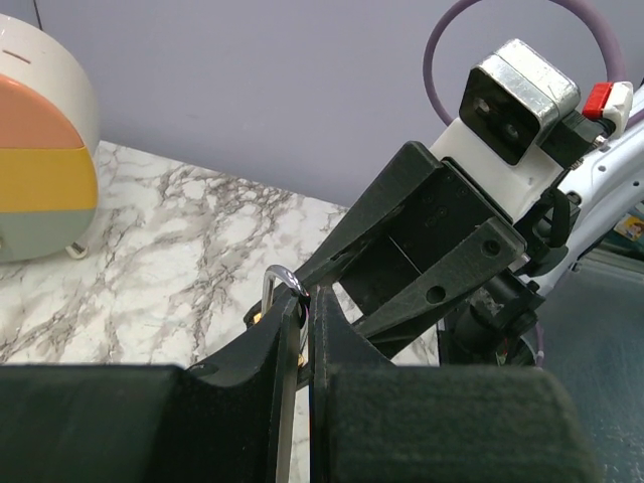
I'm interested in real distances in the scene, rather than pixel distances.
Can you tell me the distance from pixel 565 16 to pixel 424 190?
54.9 cm

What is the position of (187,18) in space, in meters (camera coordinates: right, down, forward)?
(-0.222, -0.366, 0.627)

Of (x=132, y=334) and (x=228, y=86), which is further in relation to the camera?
(x=228, y=86)

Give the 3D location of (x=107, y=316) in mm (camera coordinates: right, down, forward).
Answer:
(-264, 84, 473)

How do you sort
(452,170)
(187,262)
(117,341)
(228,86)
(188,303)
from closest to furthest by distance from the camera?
1. (452,170)
2. (117,341)
3. (188,303)
4. (187,262)
5. (228,86)

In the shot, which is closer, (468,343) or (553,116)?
(553,116)

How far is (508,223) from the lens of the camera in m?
0.186

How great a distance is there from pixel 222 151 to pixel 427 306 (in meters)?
0.672

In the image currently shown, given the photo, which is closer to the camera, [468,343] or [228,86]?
[468,343]

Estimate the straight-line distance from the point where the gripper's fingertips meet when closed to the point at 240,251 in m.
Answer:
0.474

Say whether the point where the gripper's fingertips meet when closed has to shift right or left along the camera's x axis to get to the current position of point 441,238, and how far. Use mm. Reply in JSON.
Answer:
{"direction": "right", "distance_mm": 68}

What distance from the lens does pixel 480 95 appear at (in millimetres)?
176

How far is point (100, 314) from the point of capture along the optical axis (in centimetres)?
47.4

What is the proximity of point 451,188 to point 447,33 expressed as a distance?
0.505m

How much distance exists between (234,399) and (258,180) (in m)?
0.782

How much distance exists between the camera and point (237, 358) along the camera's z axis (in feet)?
0.266

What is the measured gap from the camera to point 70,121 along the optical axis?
0.402 meters

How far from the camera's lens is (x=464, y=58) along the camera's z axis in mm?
611

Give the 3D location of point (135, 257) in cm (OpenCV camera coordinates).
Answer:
(-26.7, 1.4, 55.0)

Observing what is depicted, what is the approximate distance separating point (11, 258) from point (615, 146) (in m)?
0.652

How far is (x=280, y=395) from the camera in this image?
6.5cm

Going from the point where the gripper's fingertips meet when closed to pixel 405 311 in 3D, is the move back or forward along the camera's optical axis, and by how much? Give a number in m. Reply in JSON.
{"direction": "forward", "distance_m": 0.035}

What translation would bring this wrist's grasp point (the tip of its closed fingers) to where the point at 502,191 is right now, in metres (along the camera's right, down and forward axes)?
(0.096, -0.046, 0.047)

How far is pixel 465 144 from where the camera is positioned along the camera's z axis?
20.1 cm

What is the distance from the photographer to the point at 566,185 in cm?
32.0

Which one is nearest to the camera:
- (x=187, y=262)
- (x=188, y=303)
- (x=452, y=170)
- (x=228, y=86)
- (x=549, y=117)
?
(x=549, y=117)

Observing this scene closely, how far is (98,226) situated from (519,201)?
1.886ft
